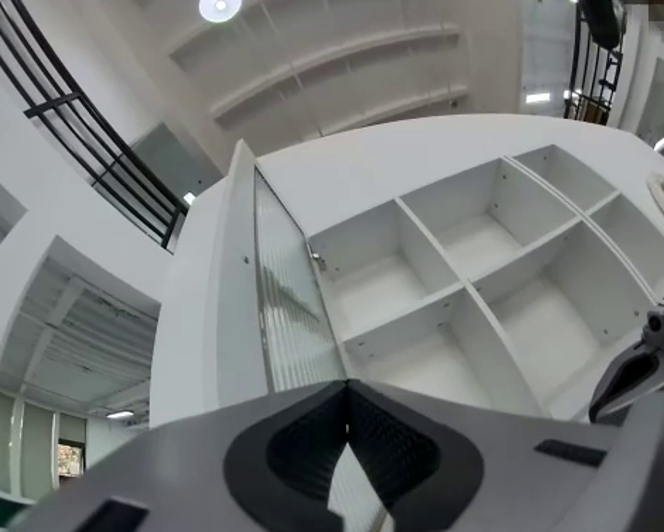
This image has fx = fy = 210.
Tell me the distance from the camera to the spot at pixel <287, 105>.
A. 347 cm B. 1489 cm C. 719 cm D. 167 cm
A.
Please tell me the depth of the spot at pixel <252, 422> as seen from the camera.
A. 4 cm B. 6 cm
B.
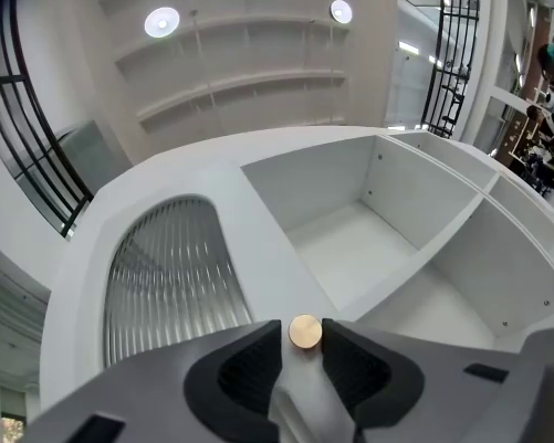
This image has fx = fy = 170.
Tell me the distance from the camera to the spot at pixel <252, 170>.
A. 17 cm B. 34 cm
B.
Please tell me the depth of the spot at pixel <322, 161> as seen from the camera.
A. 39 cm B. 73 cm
A.
